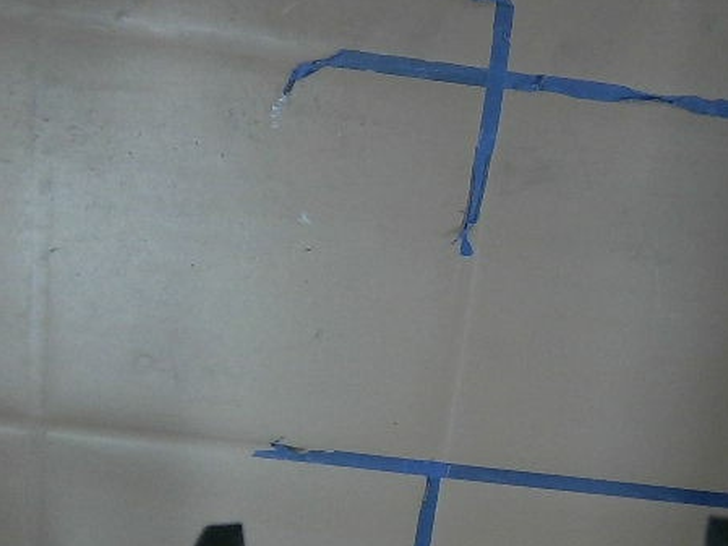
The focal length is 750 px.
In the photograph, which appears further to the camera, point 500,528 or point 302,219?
point 500,528

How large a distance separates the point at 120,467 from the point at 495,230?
0.275m

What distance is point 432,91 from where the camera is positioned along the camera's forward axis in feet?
1.372

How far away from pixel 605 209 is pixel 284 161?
0.613 ft

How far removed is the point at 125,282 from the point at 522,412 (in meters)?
0.251

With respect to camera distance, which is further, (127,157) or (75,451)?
(75,451)

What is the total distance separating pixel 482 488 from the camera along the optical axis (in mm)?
476

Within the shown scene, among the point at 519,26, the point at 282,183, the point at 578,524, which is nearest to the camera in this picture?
the point at 519,26

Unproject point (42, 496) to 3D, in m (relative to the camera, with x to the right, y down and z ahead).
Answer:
(-0.202, 0.141, 0.491)

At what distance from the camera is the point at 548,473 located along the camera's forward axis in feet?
1.547

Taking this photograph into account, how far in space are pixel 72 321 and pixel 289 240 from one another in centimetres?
14.0

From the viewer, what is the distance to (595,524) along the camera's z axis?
478mm

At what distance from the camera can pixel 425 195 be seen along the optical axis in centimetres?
43.3

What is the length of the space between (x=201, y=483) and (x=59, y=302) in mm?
141

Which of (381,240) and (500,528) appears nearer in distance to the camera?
(381,240)

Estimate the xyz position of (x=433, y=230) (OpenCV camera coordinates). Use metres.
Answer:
(0.041, -0.025, 0.437)

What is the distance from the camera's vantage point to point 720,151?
0.417 metres

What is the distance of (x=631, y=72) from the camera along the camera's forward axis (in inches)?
16.13

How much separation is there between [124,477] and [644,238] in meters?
0.351

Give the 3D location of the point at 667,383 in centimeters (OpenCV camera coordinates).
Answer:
(18.6, 6.8, 45.3)

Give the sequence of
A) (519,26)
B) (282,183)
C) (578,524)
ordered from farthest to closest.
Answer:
(578,524), (282,183), (519,26)

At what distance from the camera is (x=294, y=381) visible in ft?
1.522

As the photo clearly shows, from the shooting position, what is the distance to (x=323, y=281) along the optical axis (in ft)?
1.470
